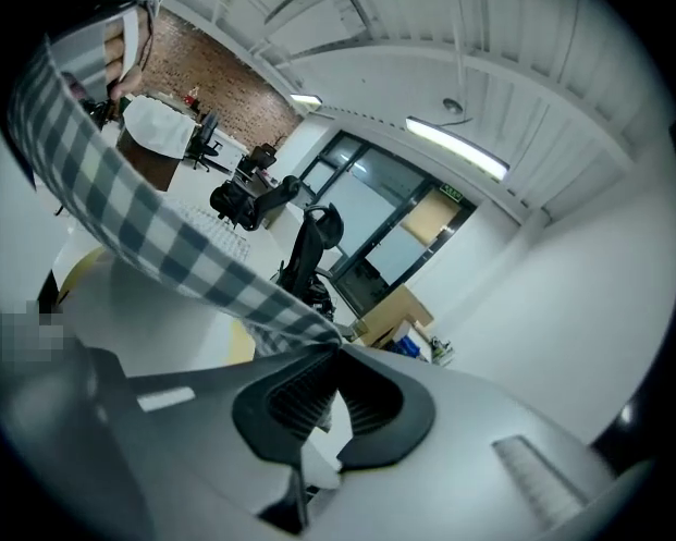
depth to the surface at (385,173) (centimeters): 278
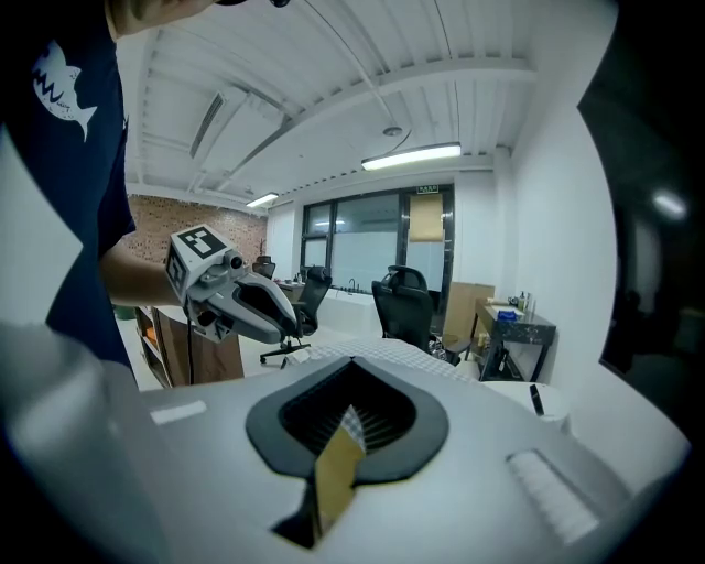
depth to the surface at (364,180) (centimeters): 284
